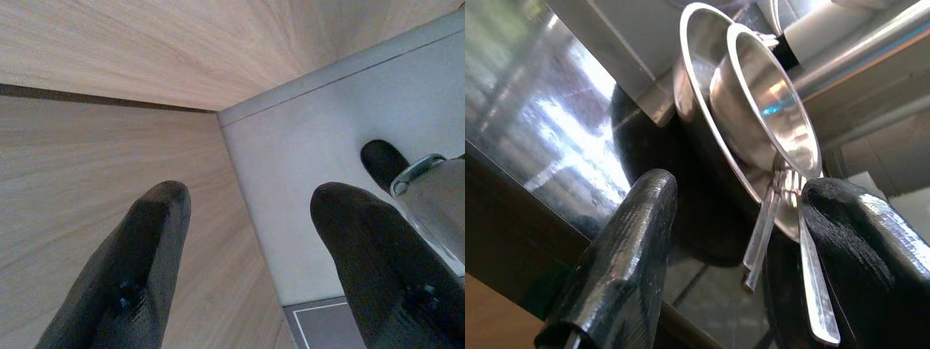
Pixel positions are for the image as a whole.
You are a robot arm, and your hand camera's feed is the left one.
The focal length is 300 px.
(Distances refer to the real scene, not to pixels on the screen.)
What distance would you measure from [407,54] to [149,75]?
1.683 ft

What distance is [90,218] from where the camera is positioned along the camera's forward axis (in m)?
0.326

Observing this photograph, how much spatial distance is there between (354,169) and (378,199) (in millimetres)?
613

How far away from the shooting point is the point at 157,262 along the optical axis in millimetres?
63

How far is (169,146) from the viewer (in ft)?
1.653

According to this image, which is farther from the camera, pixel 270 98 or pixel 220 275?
pixel 270 98

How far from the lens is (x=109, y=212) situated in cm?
35.2

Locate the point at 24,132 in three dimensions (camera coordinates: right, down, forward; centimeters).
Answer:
(-20.7, -4.3, 28.5)

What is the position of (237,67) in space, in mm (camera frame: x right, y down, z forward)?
(3, -154, 419)

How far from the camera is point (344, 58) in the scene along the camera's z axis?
60.2 centimetres

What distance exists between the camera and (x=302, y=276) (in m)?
0.725

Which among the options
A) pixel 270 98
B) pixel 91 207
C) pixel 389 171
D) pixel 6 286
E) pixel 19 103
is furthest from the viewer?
pixel 270 98

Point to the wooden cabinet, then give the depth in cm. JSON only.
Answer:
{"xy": [95, 59], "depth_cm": 25.6}

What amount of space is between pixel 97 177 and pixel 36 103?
0.101 m

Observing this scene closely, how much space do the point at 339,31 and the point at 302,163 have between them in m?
0.320

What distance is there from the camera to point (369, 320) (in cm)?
6.9

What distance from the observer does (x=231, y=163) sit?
2.428ft

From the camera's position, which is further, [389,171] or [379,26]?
[389,171]
